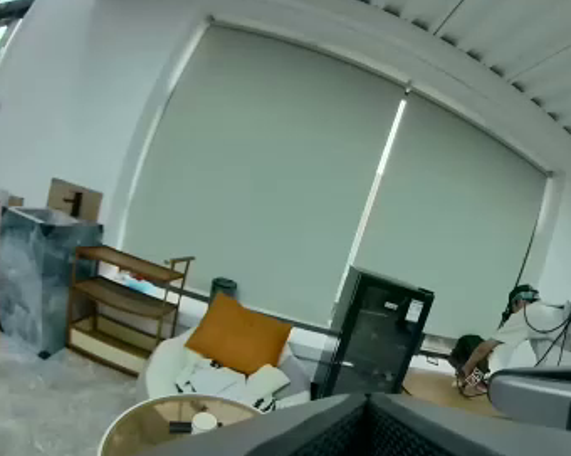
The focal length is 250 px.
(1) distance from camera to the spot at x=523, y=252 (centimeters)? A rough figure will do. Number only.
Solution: 168
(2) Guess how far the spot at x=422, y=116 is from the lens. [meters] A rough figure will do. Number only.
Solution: 1.73
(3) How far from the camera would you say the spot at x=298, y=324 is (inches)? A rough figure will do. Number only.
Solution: 73
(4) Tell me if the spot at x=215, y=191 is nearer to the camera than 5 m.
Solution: Yes
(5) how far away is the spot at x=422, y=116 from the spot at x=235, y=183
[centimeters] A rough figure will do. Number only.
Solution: 148
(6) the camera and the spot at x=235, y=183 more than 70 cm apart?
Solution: Yes
